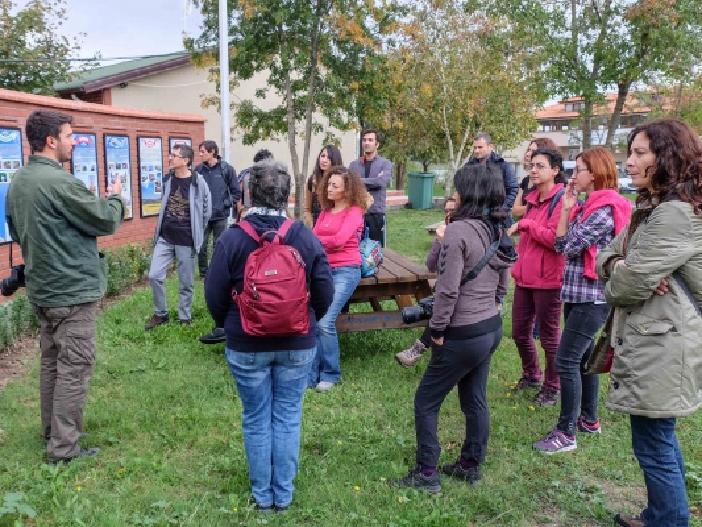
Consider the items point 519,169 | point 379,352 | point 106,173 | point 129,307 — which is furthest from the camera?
point 519,169

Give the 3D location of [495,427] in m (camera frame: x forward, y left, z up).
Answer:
(4.13, -0.96, -1.09)

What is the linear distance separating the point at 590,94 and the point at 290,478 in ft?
42.9

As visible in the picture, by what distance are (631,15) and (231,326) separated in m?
12.8

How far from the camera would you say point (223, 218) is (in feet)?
26.9

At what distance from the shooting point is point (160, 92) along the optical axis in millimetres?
17024

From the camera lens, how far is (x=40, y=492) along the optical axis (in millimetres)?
3187

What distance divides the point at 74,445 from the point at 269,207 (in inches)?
75.8

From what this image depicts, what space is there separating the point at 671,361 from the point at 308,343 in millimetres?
1537

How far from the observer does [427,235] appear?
1347 cm

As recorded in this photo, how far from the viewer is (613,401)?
2592 mm

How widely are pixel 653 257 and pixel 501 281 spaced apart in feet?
4.94

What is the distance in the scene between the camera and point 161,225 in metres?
6.20

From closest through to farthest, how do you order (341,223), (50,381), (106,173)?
(50,381)
(341,223)
(106,173)

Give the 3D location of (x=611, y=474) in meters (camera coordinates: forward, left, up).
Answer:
(3.55, -1.48, -1.20)

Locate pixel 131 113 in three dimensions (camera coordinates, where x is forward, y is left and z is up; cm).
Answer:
(919, 325, 221)

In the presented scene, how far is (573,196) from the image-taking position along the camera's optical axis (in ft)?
12.9

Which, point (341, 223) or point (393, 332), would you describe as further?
point (393, 332)

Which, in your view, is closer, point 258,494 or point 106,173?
point 258,494

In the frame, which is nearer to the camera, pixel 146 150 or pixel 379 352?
pixel 379 352

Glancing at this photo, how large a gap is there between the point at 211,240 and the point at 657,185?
26.4 ft

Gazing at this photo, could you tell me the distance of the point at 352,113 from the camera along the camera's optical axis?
38.3 feet

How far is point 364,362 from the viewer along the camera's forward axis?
540 cm
